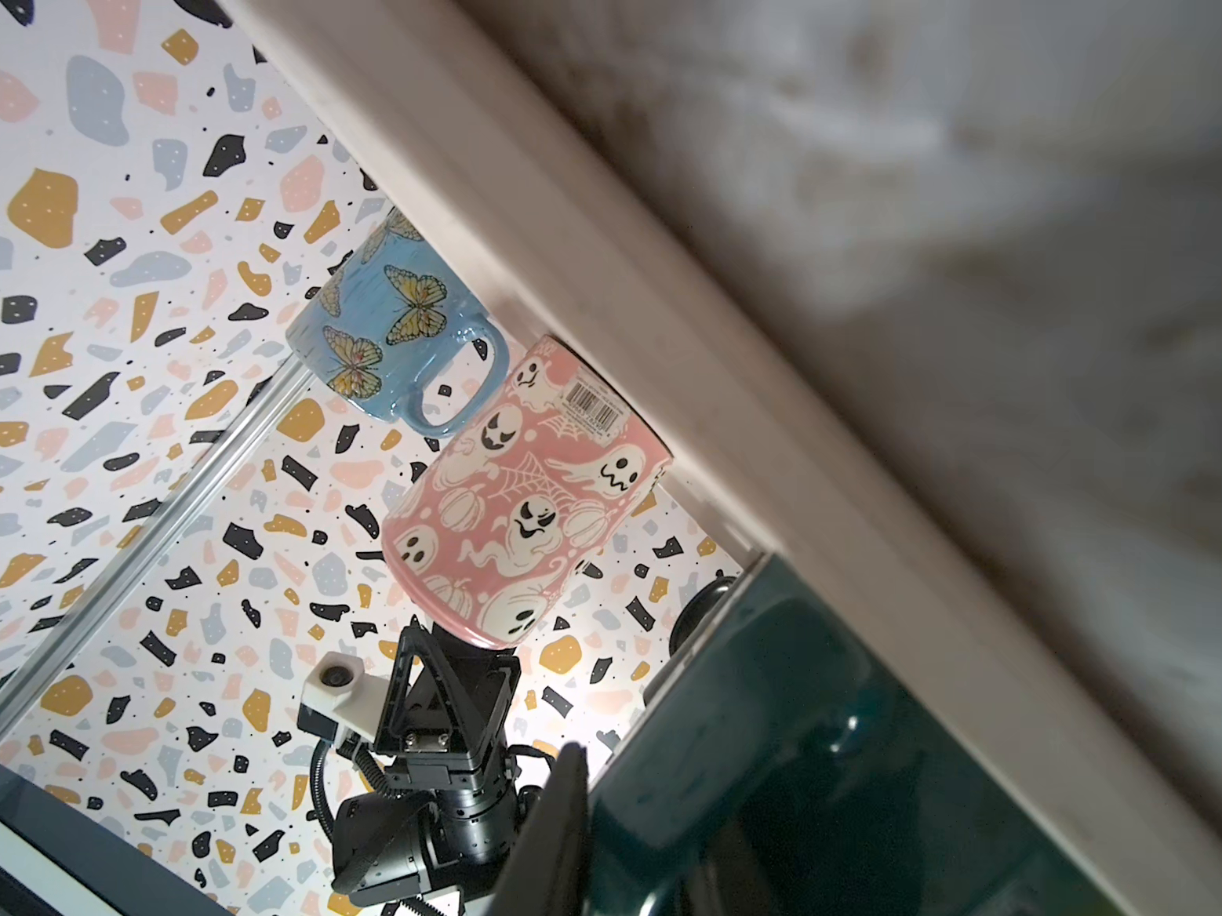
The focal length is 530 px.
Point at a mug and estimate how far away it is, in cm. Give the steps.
Pixel: (547, 472)
Edges: (451, 442), (586, 556)
Apparent span = √((586 - 451)² + (556 - 442)²) = 177 px
Real span ≈ 7.6 cm
Distance from the camera = focal length × real span / apparent span = 530 × 7.6 / 177 = 22.8 cm
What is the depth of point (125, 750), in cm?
79.0
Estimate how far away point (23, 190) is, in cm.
35.5
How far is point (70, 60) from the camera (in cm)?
32.6
